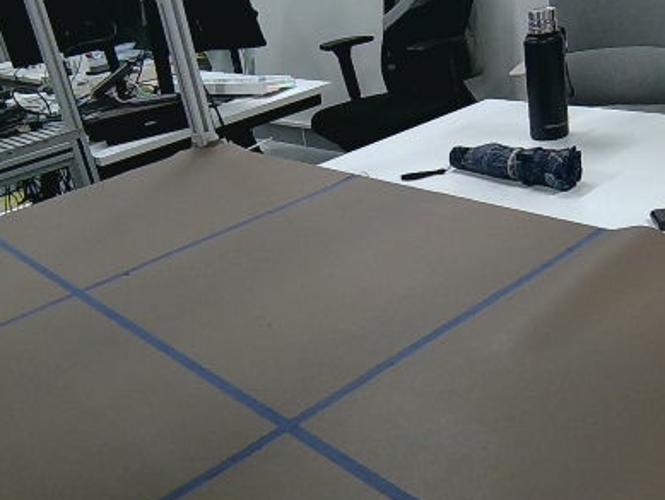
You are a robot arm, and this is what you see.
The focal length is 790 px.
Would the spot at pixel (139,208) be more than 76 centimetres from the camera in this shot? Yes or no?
yes
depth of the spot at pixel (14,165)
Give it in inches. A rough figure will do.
70 inches
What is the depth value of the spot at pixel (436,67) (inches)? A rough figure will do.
119 inches
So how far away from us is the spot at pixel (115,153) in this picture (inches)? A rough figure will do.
75 inches
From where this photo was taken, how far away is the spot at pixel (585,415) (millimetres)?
522 millimetres
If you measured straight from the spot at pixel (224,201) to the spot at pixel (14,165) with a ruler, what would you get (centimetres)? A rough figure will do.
87 centimetres
